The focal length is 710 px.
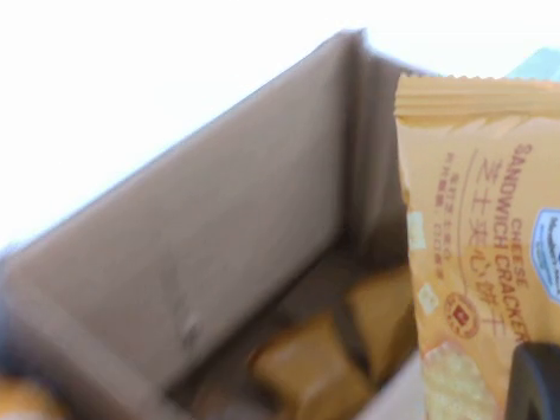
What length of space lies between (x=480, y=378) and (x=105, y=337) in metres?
0.318

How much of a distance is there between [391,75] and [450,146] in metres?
0.352

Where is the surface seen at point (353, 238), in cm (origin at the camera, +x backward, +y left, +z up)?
(-54.0, -5.6, -2.2)

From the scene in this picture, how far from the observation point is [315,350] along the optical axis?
0.450 metres

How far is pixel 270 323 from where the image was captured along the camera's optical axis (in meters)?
0.494

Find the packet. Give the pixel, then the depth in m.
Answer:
(528, 246), 0.094 m

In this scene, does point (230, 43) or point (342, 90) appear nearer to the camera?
point (230, 43)

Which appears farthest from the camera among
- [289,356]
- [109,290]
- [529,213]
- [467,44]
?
[467,44]

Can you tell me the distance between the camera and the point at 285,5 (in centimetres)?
40.9

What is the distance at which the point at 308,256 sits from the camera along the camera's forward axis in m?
0.523

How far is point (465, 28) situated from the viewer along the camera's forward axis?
577mm

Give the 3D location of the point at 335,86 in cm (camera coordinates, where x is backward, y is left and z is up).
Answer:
(-46.3, -3.6, 8.0)

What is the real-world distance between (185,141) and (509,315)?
12.31 inches

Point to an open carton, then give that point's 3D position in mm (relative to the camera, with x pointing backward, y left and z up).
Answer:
(210, 233), at (-429, 42, -14)

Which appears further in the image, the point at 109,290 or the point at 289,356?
the point at 289,356

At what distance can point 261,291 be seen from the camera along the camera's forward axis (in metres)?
0.493

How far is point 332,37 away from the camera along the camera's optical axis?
1.478 ft

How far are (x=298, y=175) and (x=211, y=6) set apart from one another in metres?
0.139

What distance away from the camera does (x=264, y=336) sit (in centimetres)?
48.5
